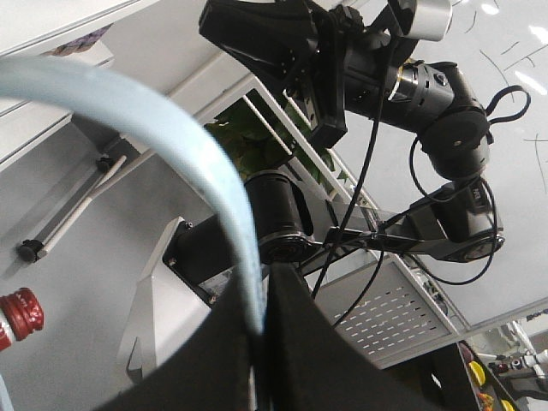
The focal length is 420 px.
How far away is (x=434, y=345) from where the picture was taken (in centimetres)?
137.1

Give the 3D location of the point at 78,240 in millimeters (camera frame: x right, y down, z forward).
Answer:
(-577, 163, 1315)

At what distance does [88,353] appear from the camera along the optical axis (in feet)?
3.874

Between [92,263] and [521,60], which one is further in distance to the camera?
[92,263]

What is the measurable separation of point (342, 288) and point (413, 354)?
341 mm

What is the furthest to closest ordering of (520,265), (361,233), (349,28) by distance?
1. (520,265)
2. (361,233)
3. (349,28)

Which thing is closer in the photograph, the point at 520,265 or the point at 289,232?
the point at 289,232

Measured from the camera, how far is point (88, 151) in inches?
60.01

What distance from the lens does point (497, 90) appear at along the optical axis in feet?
3.345

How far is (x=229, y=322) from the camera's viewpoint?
3.28 inches

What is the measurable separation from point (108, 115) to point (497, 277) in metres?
1.405

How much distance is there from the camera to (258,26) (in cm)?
30.2

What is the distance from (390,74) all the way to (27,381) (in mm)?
1112

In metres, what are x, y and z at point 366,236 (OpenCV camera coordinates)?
(0.130, 0.061, 0.524)

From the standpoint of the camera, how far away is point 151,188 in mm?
1718

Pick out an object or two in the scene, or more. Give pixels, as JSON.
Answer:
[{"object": "red ribbed cap", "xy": [19, 312]}]

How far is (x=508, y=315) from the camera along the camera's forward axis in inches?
50.59

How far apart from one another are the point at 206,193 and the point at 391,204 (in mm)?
1179
